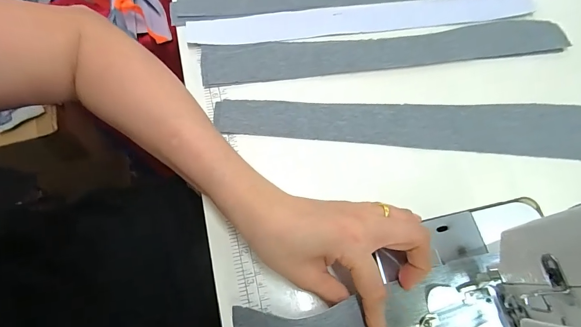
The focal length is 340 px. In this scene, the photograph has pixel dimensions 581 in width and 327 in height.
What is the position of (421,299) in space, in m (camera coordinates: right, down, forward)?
(0.103, 0.107, 0.266)

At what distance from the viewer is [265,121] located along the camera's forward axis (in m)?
0.330

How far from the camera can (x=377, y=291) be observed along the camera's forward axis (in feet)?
0.776

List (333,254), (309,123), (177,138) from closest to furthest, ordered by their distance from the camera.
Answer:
(333,254)
(177,138)
(309,123)

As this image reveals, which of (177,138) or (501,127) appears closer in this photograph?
(177,138)

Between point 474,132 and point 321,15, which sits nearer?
point 474,132

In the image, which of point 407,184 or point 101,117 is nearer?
point 101,117

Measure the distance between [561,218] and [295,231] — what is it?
0.494ft

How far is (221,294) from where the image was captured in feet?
0.921

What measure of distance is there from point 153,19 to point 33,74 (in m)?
0.350

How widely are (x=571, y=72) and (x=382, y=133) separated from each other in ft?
0.766

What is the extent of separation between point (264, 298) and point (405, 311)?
0.112 m

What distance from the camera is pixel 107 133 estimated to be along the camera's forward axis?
2.701ft

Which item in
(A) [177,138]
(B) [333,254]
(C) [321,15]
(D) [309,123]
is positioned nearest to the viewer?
(B) [333,254]

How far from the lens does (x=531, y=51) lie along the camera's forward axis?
0.380 meters

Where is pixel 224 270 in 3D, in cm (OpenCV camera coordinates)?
(-5.7, 9.2, 28.8)

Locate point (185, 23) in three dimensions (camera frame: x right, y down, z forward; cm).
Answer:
(-11.6, -15.4, 37.3)

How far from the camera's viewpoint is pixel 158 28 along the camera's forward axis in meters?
0.549

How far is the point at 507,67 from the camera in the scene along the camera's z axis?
0.376 meters

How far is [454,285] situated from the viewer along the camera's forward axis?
0.284 meters

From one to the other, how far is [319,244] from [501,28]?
33.5 centimetres

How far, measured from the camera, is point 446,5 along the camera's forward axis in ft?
1.312

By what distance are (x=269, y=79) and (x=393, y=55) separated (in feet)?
0.447
